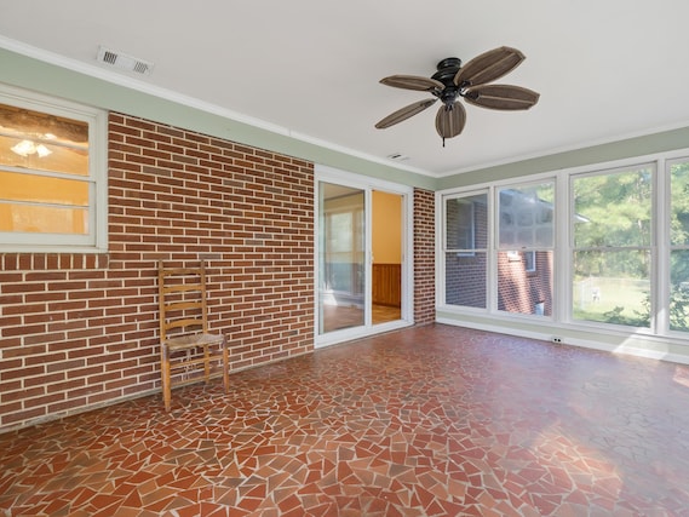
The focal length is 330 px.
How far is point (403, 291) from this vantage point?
5.44 metres

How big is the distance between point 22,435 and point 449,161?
5313 mm

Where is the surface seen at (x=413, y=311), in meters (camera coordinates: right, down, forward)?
(1.14, 0.88, 5.36)

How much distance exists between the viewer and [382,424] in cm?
223

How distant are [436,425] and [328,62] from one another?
2.70 m

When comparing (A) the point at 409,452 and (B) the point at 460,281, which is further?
(B) the point at 460,281

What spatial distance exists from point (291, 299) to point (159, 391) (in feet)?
5.02

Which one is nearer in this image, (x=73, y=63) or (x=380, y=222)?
(x=73, y=63)

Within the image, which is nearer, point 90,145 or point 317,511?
point 317,511

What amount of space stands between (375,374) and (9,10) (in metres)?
3.65

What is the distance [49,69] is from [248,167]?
1.59 meters

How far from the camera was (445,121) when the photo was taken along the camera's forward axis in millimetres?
2629

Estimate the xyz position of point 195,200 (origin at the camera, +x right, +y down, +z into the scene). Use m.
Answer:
(-1.38, -0.54, 3.05)

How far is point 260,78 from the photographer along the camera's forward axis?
2.64 meters

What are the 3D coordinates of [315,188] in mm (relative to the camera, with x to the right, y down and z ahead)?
(-358, -870, 4043)

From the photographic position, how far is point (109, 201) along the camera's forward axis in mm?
2597

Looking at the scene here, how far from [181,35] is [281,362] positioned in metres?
2.99

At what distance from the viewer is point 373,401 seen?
2.59 meters

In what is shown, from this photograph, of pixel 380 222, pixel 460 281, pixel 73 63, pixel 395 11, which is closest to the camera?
pixel 395 11

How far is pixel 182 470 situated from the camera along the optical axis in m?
1.78

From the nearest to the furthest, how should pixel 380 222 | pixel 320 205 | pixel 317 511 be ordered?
1. pixel 317 511
2. pixel 320 205
3. pixel 380 222

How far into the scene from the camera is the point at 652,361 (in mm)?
3533

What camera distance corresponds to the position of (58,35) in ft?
6.99
